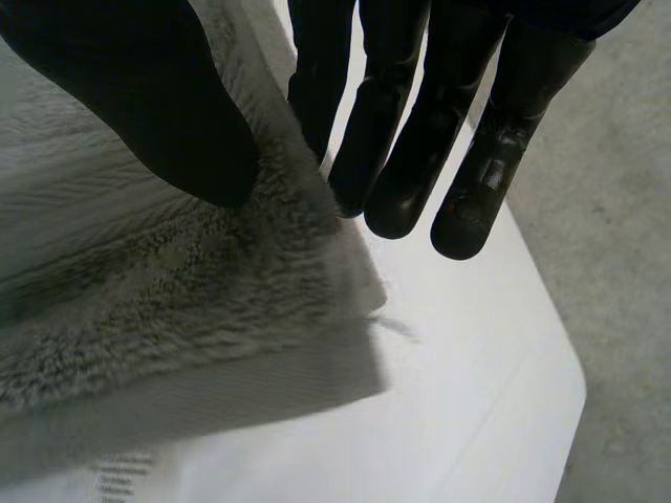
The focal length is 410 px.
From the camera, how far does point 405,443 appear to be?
294mm

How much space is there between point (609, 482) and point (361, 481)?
595 millimetres

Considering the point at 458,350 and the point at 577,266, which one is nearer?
the point at 458,350

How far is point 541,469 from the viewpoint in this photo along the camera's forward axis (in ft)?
1.414

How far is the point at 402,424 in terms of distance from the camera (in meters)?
0.297

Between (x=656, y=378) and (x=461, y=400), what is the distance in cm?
38.9

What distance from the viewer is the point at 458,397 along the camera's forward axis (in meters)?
0.359

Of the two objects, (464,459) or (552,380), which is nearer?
(464,459)

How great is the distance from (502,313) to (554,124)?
0.932 feet

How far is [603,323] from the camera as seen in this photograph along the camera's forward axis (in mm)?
585

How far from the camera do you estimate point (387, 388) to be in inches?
11.78

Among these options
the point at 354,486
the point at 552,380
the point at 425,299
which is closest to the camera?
the point at 354,486

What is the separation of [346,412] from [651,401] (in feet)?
1.780

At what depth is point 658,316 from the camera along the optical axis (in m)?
0.542

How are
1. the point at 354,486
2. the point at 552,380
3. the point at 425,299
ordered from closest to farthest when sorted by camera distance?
the point at 354,486
the point at 425,299
the point at 552,380

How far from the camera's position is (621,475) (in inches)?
24.29

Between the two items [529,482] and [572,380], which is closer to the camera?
[529,482]

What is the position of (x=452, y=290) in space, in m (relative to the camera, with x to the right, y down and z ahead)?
(0.120, 0.043, 0.412)

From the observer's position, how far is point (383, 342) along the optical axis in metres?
0.313

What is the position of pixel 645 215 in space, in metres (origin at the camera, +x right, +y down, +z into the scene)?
(0.403, -0.042, 0.525)

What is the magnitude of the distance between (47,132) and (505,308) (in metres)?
0.468

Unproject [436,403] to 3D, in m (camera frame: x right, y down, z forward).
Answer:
(0.085, 0.127, 0.334)

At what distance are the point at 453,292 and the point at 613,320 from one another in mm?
325
